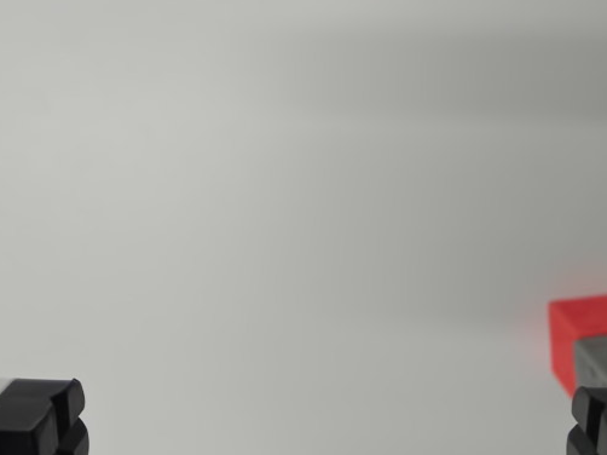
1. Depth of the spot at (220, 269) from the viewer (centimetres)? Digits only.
42.2
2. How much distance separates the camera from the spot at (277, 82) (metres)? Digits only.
0.389
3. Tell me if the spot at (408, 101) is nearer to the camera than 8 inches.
no
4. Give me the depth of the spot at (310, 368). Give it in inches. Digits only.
17.2
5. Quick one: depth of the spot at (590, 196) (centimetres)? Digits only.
39.3
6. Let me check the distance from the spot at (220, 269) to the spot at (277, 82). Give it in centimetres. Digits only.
13.0
